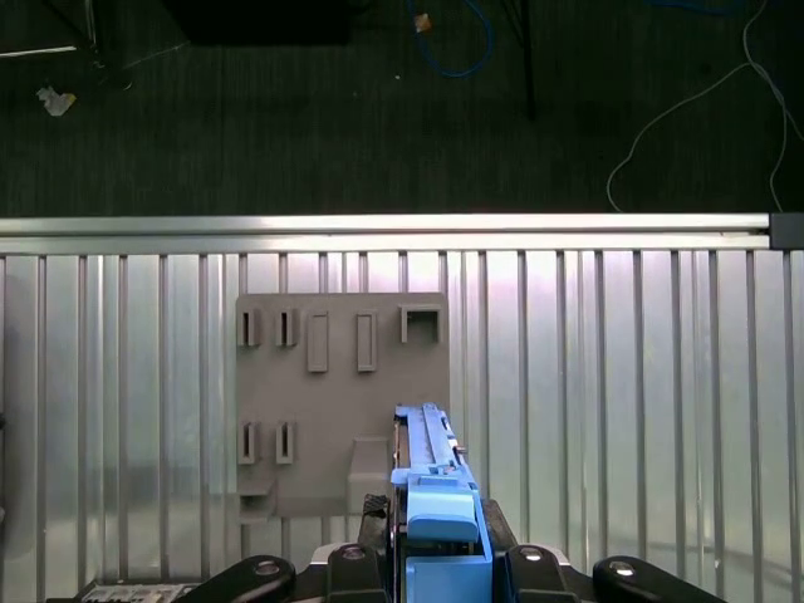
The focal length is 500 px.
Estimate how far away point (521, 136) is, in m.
1.34
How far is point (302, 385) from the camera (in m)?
0.48
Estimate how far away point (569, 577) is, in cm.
10.5
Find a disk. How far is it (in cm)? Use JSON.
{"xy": [425, 452], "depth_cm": 17.2}
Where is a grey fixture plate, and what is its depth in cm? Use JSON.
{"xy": [338, 377], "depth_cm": 48.1}
